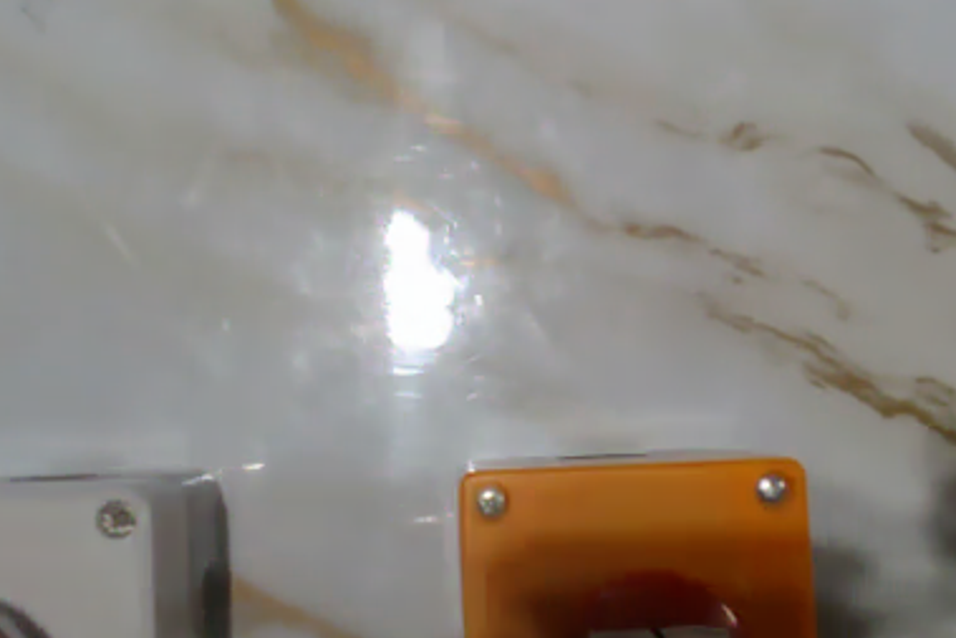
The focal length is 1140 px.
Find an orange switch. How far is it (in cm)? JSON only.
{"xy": [581, 525], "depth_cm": 23.5}
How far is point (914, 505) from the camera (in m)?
0.300
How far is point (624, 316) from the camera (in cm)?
29.9
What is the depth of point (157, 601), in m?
0.234
